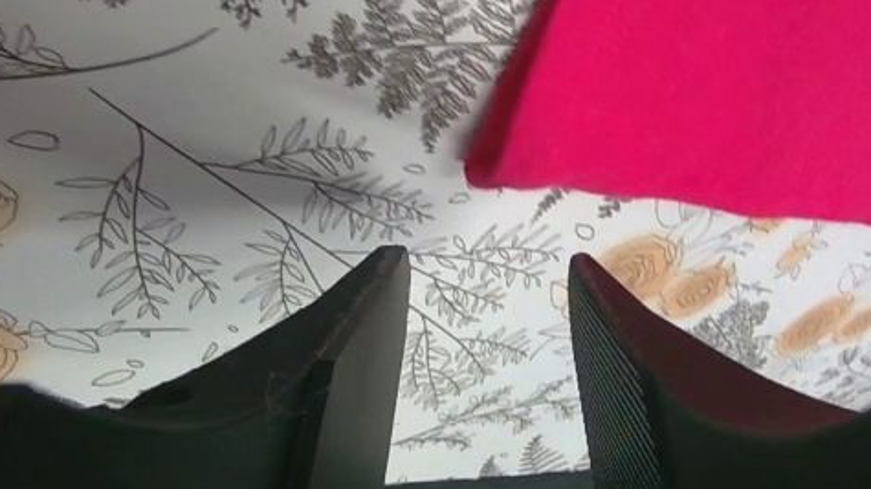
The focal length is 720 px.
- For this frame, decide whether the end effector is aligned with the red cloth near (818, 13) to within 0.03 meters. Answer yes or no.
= no
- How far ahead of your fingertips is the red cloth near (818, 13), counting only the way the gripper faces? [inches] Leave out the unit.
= 2.4
